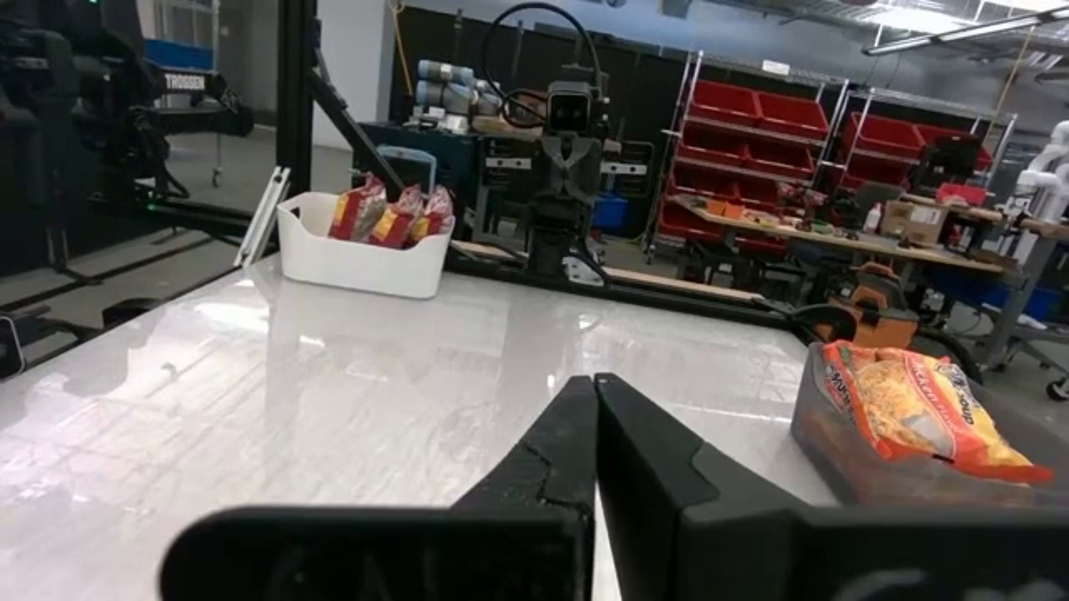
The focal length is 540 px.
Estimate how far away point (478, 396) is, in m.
0.450
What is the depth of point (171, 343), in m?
0.438
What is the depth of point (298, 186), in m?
0.722
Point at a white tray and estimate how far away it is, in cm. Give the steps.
Location: (328, 261)
Opposite edges: (279, 231), (444, 258)
Size in pixels = √((444 − 279)² + (258 − 231)²) = 167 px
True size ≈ 18.4 cm
Distance = focal length × true size ÷ size in pixels = 540 × 18.4 ÷ 167 = 59.5 cm
